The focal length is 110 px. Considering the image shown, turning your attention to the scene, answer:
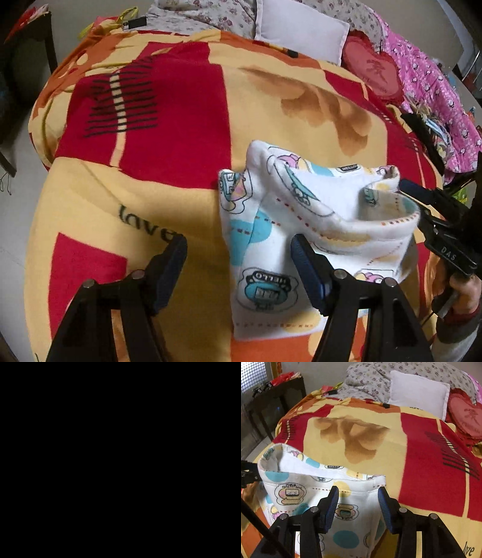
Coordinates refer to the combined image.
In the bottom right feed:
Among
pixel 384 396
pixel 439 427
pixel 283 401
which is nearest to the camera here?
pixel 439 427

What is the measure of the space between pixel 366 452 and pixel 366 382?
714 mm

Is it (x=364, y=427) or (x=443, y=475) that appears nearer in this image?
(x=443, y=475)

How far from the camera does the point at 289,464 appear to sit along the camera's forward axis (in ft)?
0.593

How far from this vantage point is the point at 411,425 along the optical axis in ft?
0.914

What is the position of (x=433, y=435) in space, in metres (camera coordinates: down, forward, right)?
(-0.066, 0.242, 0.197)

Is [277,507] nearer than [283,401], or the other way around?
[277,507]

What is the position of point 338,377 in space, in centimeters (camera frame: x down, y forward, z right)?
(-101.4, 102.6, -27.7)

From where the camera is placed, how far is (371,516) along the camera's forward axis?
0.126 meters

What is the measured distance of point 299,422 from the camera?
28.0 cm

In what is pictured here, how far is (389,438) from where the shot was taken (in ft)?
0.593

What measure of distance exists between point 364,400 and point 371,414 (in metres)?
0.133

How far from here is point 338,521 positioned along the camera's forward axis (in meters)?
0.121

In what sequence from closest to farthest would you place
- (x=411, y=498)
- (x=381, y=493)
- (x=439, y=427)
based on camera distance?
(x=381, y=493), (x=411, y=498), (x=439, y=427)

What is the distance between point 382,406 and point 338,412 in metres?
0.167

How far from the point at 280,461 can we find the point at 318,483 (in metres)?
0.117

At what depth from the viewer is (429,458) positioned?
15.3 cm

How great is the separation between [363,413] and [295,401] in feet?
6.058

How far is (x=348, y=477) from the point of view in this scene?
0.529 feet

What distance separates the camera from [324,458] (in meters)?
0.221

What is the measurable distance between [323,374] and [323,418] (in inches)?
53.26

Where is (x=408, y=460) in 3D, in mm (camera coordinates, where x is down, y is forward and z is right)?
(1, 165, 75)

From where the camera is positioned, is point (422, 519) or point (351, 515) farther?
point (351, 515)
